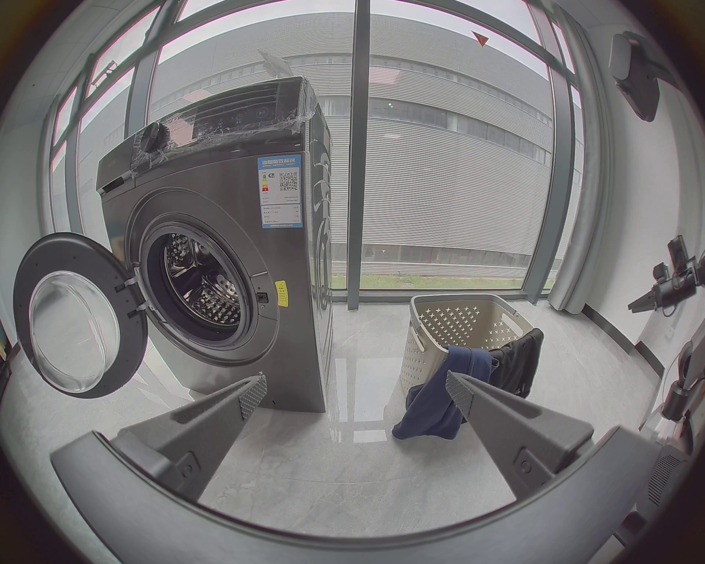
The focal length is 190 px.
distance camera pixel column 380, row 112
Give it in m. 0.789 m
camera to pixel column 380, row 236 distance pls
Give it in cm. 111.1 cm
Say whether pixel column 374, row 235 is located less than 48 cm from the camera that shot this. nope
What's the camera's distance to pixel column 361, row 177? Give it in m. 0.816 m
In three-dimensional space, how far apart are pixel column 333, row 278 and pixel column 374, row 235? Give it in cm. 36.5 cm
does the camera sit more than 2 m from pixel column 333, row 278 nope
